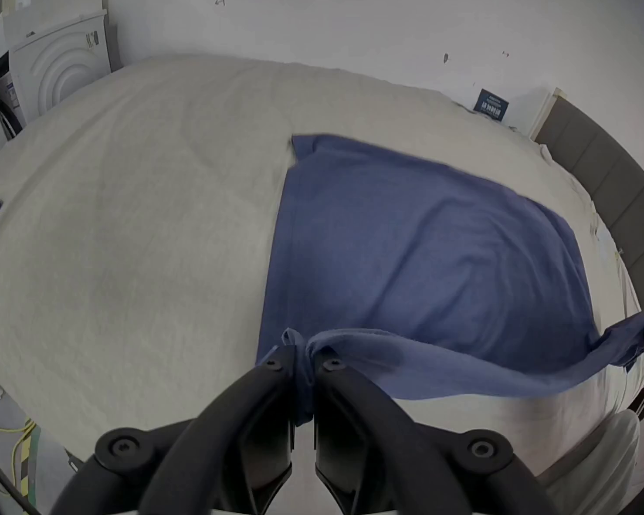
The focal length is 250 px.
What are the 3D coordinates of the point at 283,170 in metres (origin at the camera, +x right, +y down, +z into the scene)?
(-0.053, -0.121, 0.324)

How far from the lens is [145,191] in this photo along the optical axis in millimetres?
260

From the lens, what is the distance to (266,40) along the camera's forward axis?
749 mm

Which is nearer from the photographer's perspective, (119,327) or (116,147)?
(119,327)

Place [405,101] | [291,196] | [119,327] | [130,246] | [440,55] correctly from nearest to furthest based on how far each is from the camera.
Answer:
[119,327]
[130,246]
[291,196]
[405,101]
[440,55]

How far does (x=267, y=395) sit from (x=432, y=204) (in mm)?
344

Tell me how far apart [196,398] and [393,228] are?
0.275 meters

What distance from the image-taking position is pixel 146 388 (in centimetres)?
15.1

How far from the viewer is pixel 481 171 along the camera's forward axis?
17.70 inches

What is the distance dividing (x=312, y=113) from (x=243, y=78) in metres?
0.304

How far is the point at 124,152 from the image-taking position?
0.964 feet

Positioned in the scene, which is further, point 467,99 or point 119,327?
point 467,99

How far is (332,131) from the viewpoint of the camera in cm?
40.6

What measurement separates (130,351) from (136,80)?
854 millimetres

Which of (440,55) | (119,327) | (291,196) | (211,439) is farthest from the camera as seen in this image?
(440,55)

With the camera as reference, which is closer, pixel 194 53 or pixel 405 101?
pixel 405 101

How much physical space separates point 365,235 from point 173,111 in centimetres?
45.5

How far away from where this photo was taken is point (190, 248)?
0.760 feet

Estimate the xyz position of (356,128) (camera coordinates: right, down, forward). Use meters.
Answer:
(0.071, -0.249, 0.434)

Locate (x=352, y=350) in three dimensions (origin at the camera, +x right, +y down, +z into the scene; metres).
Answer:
(0.017, 0.051, 0.128)

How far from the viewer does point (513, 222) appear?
0.358 metres

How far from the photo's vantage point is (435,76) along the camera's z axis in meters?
0.812

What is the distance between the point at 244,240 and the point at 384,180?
220 millimetres
